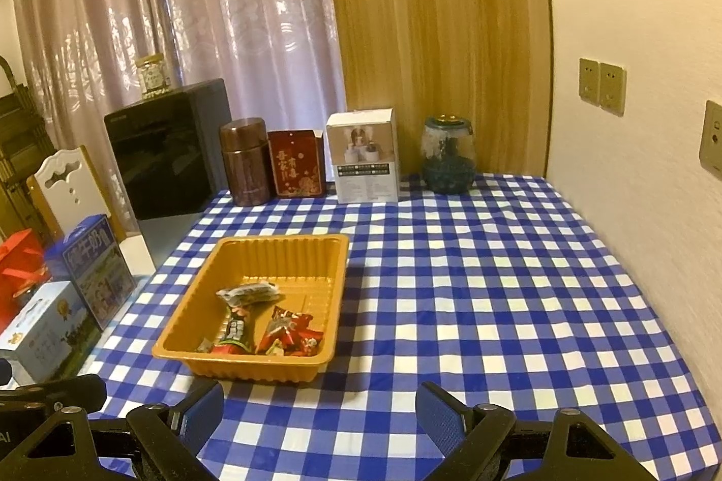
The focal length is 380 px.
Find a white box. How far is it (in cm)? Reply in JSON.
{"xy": [361, 140], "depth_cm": 72.3}
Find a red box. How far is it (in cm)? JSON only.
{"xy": [11, 268], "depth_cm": 95.2}
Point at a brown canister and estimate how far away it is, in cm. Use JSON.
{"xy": [245, 151], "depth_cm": 80.0}
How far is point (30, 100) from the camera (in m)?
1.614
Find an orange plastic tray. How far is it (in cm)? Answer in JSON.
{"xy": [308, 266], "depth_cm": 61.0}
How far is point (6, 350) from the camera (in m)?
0.670
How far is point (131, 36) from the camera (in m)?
1.375
